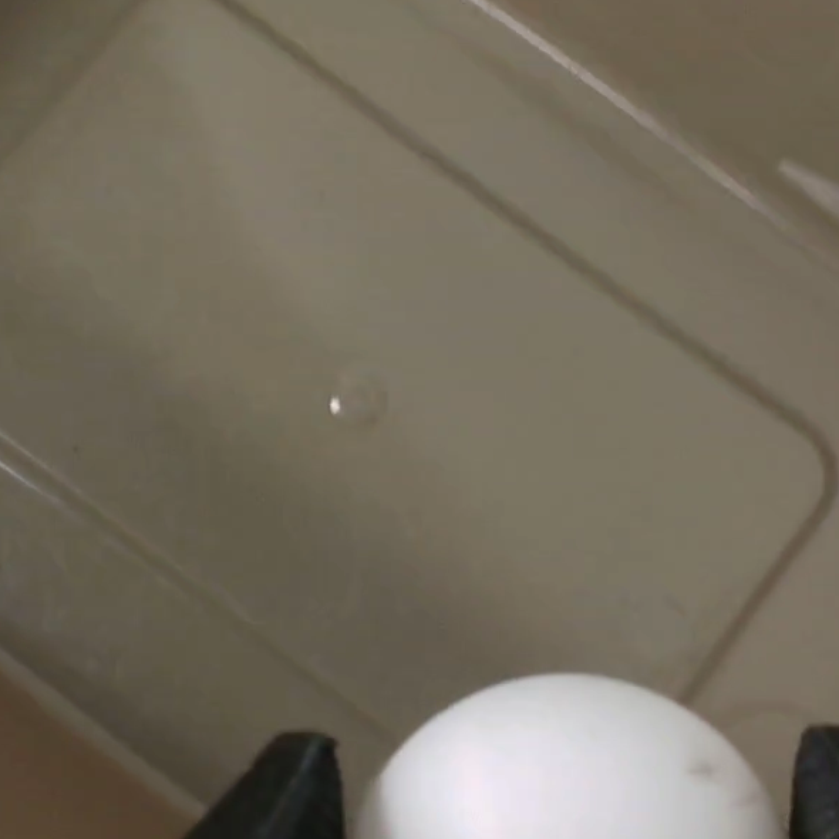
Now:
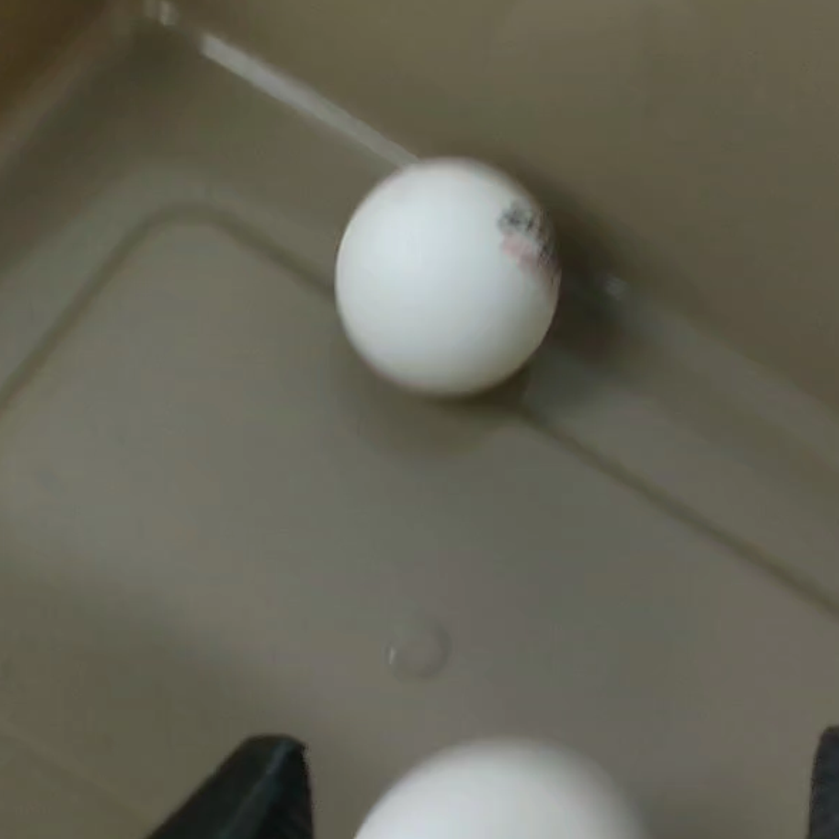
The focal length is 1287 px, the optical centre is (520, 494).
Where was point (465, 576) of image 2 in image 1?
[410, 337]
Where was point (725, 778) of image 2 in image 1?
[629, 540]
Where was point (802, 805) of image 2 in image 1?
[698, 571]
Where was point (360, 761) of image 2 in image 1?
[298, 493]
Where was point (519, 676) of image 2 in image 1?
[449, 431]
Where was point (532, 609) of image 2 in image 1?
[469, 372]
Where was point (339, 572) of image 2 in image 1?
[295, 324]
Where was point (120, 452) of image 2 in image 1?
[108, 201]
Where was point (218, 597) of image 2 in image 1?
[185, 339]
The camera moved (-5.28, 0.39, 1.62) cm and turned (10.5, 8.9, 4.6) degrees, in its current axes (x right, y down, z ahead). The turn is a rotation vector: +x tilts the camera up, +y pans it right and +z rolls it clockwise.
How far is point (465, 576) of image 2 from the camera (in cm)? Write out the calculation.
Same point in image 1: (410, 337)
Lens distortion: small
Without the rotation = (410, 337) rotated by (-10.5, -8.9, -4.6) degrees = (202, 591)
Disparity in x = 202 − 465 = -263 px
Pixels from centre = 202 − 520 = -318 px
Depth = (focal length × move right − pixels from centre × move ahead) ÷ disparity = (1287 × (-5.28) − (-318) × 1.62) ÷ (-263) = (-6795.36 − (-515.16)) ÷ (-263) = -6280.2 ÷ (-263) = 23.9 cm
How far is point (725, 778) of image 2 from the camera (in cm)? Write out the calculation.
Same point in image 1: (629, 540)
Lens distortion: small
Without the rotation = (629, 540) rotated by (-10.5, -8.9, -4.6) degrees = (442, 779)
Disparity in x = 442 − 725 = -283 px
Pixels from centre = 442 − 520 = -78 px
Depth = (focal length × move right − pixels from centre × move ahead) ÷ disparity = (1287 × (-5.28) − (-78) × 1.62) ÷ (-283) = (-6795.36 − (-126.36)) ÷ (-283) = -6669 ÷ (-283) = 23.6 cm
